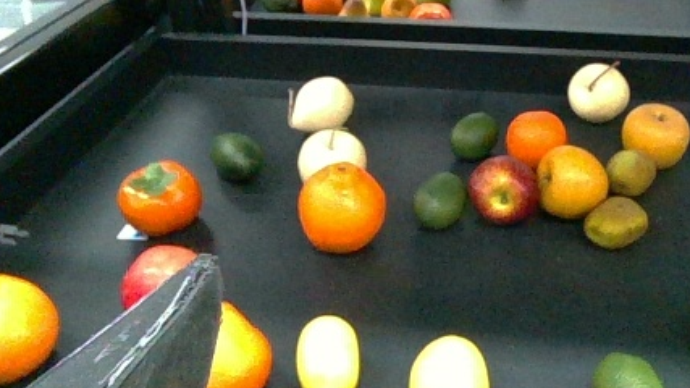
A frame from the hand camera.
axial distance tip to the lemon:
26.7 centimetres
